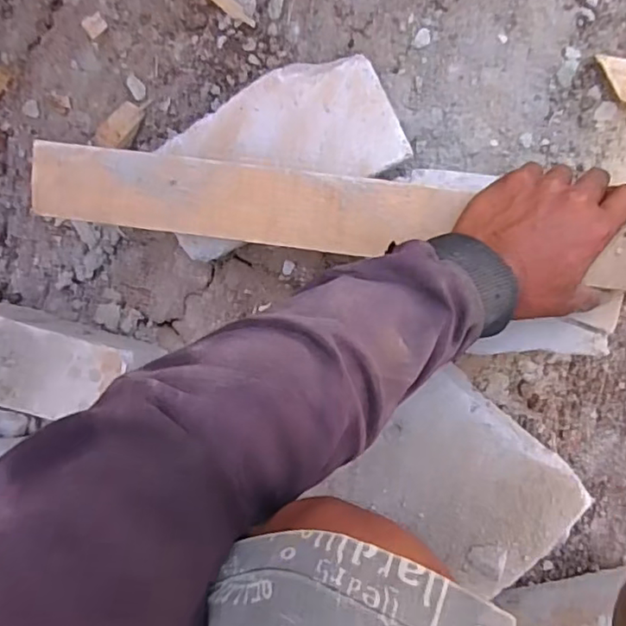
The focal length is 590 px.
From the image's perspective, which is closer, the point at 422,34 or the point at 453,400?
the point at 453,400

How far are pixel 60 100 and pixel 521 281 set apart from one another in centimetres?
46.4

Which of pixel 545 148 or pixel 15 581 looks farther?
pixel 545 148

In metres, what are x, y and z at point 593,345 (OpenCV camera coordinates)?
(0.216, 0.026, 0.446)

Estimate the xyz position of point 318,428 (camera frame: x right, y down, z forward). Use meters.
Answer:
(0.003, 0.050, 0.253)

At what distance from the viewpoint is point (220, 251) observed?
19.25 inches

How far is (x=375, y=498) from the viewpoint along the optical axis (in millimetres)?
487

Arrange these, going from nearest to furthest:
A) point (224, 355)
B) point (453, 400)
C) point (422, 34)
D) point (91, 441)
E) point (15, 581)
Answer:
1. point (15, 581)
2. point (91, 441)
3. point (224, 355)
4. point (453, 400)
5. point (422, 34)

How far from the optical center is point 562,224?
0.372 metres

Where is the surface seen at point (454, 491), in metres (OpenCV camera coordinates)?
(0.116, 0.146, 0.473)

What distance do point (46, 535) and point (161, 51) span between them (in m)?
0.499

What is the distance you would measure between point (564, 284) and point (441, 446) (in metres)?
0.168

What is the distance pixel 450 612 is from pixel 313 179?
1.031 feet

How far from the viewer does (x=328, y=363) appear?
0.870 feet

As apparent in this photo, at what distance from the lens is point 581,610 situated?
486 mm

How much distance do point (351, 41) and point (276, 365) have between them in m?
0.375

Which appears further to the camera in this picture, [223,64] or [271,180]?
[223,64]

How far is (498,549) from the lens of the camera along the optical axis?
1.553 ft

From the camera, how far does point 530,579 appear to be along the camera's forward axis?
22.35 inches

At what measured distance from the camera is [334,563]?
0.576 feet

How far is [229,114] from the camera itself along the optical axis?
462mm

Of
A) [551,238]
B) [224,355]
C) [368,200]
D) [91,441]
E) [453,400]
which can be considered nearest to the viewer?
[91,441]

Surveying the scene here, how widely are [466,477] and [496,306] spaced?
0.176 meters
